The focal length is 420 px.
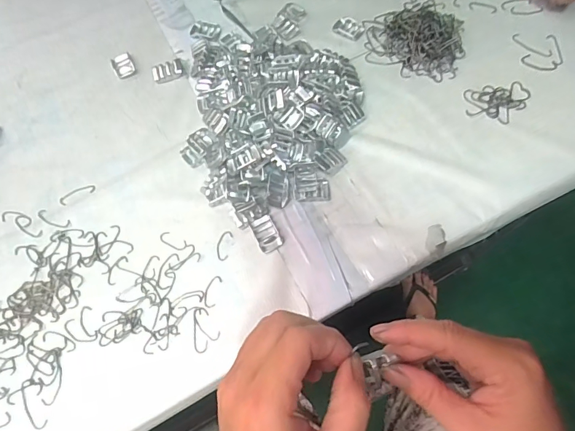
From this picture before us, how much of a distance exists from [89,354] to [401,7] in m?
0.55

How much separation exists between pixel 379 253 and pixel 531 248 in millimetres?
954

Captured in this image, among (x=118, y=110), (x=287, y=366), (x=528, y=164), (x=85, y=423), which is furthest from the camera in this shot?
(x=118, y=110)

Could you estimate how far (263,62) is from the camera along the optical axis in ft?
1.66

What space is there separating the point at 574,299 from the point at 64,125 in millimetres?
1286

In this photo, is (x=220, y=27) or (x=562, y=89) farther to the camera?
(x=220, y=27)

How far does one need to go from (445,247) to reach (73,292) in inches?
15.17

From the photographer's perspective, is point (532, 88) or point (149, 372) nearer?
point (149, 372)

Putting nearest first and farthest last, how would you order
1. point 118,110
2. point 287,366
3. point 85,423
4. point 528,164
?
point 287,366 → point 85,423 → point 528,164 → point 118,110

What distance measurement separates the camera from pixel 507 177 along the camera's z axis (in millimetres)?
452

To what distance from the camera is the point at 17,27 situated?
582 millimetres

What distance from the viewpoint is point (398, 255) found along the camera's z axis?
42.3cm

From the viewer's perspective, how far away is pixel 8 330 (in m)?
0.42

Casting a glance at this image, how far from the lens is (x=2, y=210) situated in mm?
471

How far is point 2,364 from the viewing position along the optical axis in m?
0.41

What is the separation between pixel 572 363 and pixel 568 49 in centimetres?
95.8

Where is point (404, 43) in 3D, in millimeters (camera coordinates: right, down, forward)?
(145, -213, 516)

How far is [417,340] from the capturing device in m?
0.23

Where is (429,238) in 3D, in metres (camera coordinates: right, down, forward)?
(0.146, 0.024, 0.428)

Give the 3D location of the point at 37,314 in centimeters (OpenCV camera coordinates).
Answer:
(-25.4, 10.0, 42.4)

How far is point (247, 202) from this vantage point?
1.433 ft

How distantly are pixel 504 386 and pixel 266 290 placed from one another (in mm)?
241

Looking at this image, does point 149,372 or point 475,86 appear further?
point 475,86
